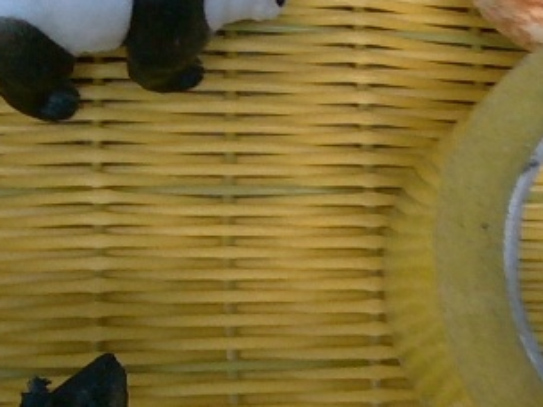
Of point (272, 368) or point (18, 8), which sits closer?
point (18, 8)

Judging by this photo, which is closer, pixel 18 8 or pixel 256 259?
pixel 18 8

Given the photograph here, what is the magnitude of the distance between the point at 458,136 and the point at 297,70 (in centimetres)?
6.4

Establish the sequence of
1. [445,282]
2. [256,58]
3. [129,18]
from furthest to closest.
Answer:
1. [256,58]
2. [129,18]
3. [445,282]

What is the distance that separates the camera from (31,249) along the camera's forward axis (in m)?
0.179

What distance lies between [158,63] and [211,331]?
66 millimetres

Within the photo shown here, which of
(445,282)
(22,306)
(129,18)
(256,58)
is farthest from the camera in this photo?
(256,58)

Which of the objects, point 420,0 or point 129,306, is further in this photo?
point 420,0

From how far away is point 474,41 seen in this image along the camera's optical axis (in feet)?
0.655

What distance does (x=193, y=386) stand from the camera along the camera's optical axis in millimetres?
174

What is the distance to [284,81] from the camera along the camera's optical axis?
7.63 inches

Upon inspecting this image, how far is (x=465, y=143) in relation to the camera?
13.8 cm

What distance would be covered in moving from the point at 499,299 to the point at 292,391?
65 mm

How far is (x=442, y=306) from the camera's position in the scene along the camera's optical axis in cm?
13.2

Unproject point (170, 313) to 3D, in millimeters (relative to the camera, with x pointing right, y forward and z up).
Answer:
(-25, 180, -28)

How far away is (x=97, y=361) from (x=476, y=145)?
0.082 metres

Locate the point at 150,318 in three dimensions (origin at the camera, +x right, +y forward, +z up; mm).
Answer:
(-29, 178, -28)

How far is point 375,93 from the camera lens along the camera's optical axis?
7.63 inches

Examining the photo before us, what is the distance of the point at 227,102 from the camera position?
0.192 m

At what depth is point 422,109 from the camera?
0.638 ft

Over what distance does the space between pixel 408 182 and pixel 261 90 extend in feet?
0.151

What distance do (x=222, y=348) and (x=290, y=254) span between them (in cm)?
2.9

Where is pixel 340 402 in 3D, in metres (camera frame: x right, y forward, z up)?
(0.017, 0.177, -0.050)
